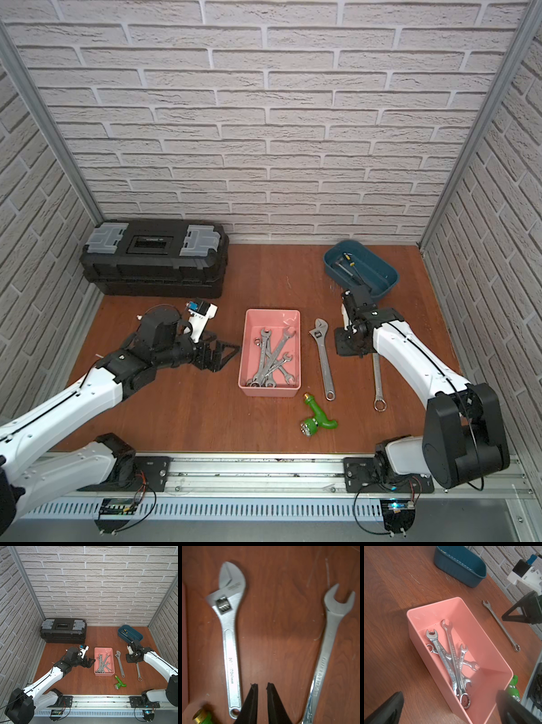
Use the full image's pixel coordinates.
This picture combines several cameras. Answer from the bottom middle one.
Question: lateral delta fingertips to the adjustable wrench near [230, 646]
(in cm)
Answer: I'd say 6 cm left.

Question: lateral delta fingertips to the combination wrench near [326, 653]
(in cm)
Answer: I'd say 10 cm right.

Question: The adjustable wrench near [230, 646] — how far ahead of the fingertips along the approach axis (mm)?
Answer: 71 mm more.

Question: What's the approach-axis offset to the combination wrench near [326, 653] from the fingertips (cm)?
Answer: 7 cm.

